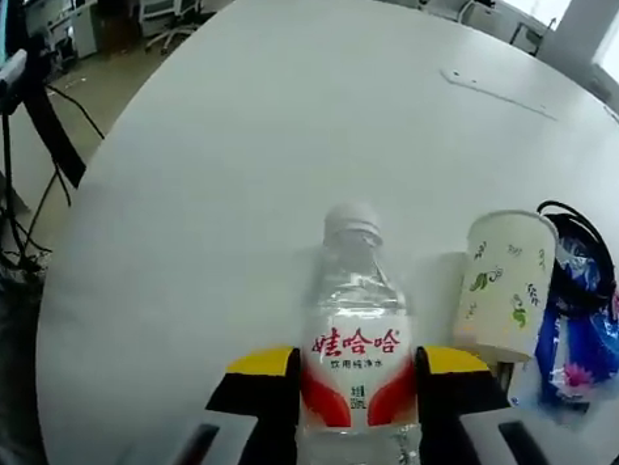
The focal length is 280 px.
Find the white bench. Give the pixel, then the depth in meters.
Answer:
(259, 113), 0.255 meters

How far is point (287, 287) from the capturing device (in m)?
0.167

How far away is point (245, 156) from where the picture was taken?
0.222 meters

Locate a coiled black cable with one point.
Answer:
(577, 231)

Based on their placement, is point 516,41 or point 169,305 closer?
point 169,305

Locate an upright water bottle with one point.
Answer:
(353,349)

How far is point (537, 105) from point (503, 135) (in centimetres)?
25.3

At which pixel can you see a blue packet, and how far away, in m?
(584, 342), 0.116 m

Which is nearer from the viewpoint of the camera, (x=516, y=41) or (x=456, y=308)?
(x=456, y=308)

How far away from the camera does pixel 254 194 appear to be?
20.2 centimetres

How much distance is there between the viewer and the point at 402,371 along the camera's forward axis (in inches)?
3.65

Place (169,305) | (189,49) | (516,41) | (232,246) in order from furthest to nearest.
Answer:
(516,41)
(189,49)
(232,246)
(169,305)

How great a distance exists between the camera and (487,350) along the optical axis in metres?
0.107

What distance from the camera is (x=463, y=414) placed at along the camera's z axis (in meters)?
0.056

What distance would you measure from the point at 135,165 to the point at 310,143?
0.545ft

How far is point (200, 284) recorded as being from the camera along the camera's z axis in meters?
0.165

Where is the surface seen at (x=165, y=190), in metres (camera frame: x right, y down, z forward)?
(-0.118, -0.032, 0.201)

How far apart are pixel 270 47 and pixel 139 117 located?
0.218m

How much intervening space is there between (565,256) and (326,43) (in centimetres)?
43.7

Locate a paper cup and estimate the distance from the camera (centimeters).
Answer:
[504,286], 11.1 centimeters

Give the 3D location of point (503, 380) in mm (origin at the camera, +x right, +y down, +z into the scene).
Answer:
(115, 95, 122)

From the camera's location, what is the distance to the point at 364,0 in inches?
24.94
